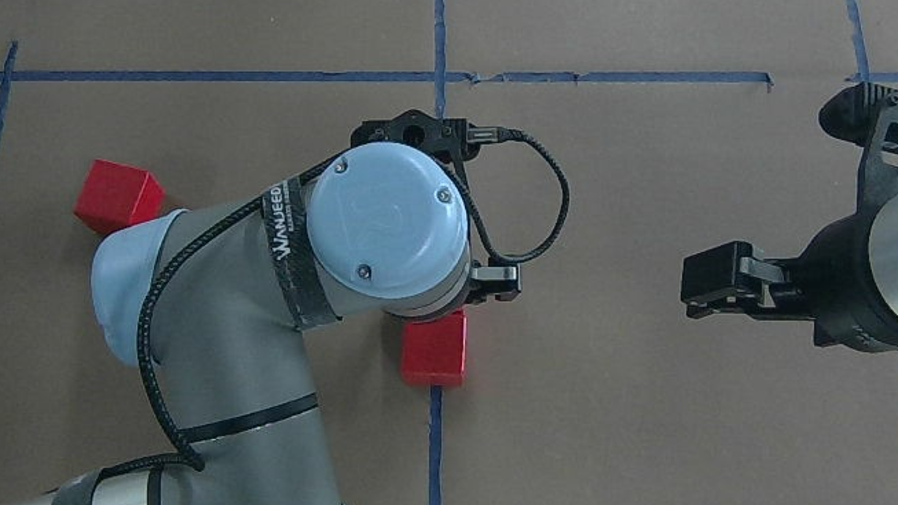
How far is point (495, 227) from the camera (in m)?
0.85
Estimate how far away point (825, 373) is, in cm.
80.2
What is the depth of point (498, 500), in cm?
76.7
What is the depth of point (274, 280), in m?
0.49
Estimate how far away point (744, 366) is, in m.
0.81
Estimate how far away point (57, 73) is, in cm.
89.5
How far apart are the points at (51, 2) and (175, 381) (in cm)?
57.6
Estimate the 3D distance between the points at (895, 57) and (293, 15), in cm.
57.3
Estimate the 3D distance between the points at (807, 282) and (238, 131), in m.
0.55
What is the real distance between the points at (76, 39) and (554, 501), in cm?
60.2
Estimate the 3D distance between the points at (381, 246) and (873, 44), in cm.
64.7
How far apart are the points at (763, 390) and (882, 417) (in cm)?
9.7
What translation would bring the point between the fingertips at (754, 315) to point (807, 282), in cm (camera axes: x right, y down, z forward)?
-0.8, -3.3, -12.2
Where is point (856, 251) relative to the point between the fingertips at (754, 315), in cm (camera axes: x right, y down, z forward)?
0.5, -5.2, -15.3
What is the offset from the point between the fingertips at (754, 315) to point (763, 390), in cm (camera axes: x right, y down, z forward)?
5.7, 8.2, 16.1
